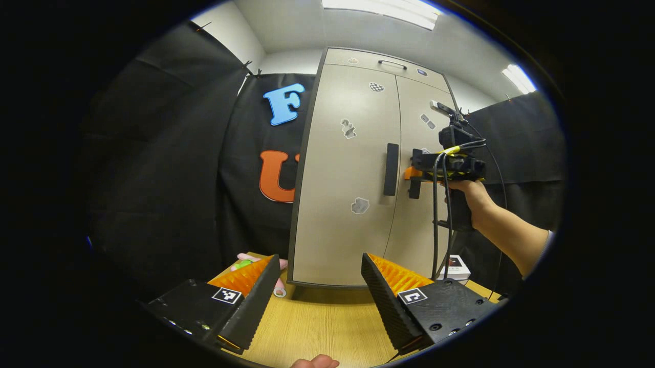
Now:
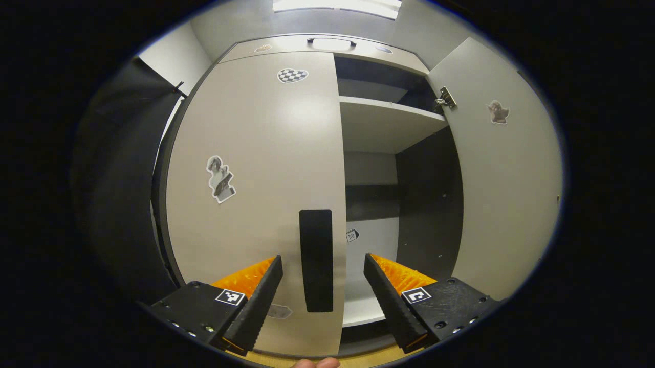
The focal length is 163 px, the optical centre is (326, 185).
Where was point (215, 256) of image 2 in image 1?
[338, 168]
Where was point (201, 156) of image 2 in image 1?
[337, 121]
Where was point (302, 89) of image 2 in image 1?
[383, 100]
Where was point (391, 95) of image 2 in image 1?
hidden
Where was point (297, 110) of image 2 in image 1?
[382, 110]
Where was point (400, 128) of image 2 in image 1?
hidden
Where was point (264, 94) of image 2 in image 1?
[366, 98]
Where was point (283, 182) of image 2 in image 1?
[377, 138]
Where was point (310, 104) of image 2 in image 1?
[387, 108]
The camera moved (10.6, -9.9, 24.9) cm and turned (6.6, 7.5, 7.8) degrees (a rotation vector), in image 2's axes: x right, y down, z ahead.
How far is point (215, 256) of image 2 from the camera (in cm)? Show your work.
In image 1: (338, 168)
Lens distortion: too large to triangulate
Depth ~ 14.3 cm
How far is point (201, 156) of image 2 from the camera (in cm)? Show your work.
In image 1: (337, 121)
Lens distortion: too large to triangulate
Depth ~ 15.4 cm
